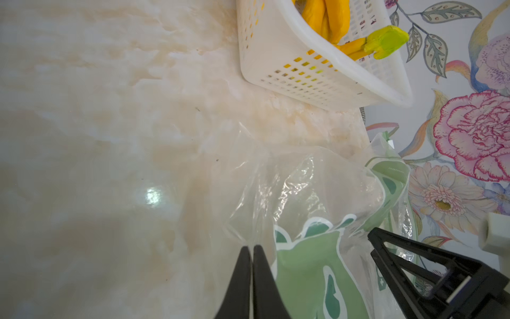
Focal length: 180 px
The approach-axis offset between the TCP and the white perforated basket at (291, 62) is 12.4 cm.
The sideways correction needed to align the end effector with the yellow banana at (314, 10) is 10.0 cm to the right.
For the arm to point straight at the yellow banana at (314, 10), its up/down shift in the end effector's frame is 15.3 cm up.
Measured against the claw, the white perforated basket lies right.
